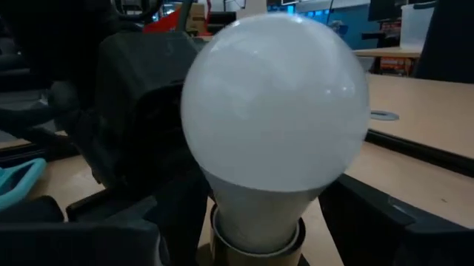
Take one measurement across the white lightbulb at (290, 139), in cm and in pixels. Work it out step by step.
Real size ≈ 4.9 cm
Edges: (186, 139), (363, 139)
Apparent size = 363 − 186 = 177 px
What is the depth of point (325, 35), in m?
0.06
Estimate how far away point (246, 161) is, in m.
0.06
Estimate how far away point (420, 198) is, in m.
0.30
